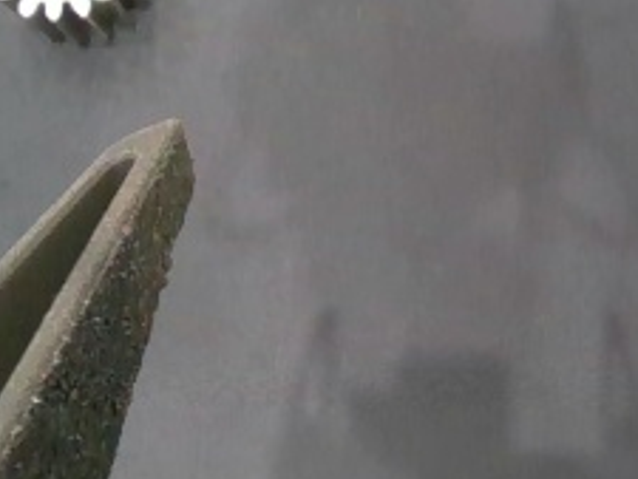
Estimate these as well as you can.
Input: From the camera's point of view, is the point at (9, 114) more than 50cm away?
Output: no
Input: From the camera's point of view, is the point at (605, 100) more than 21cm away?
Output: yes
Input: From the camera's point of view, is the point at (514, 213) more than 80cm away?
Output: no
Input: From the camera's point of view, is the point at (591, 477) more than 50cm away?
Output: no
Input: From the camera's point of view, is the point at (69, 395) more than 20cm away?
Output: no
Input: From the camera's point of view, is the point at (520, 398) more than 59cm away?
Output: no
Input: camera to the point at (151, 469) distance pls
Report lengths in cm.
Output: ~33.9cm
